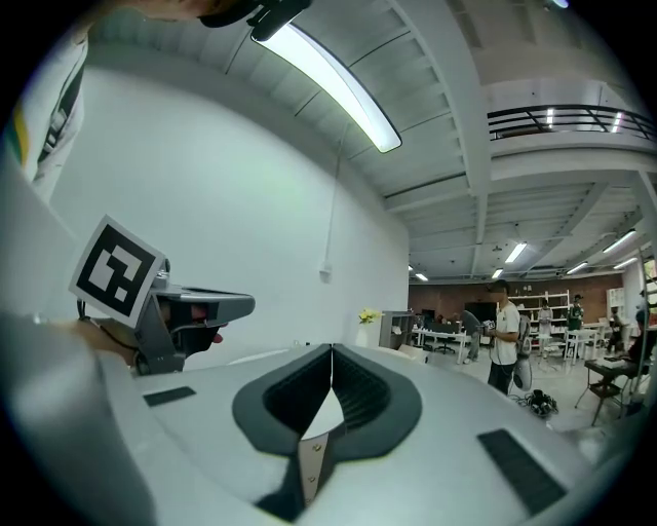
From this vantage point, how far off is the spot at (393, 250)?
214.1 centimeters from the camera.
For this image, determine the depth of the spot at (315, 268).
Maybe 110.3 centimeters.
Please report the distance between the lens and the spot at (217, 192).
I'd say 65.0 centimeters.
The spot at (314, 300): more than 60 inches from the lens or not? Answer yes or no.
no
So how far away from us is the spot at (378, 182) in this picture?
Depth: 176.9 centimeters.
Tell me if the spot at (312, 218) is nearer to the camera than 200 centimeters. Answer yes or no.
yes
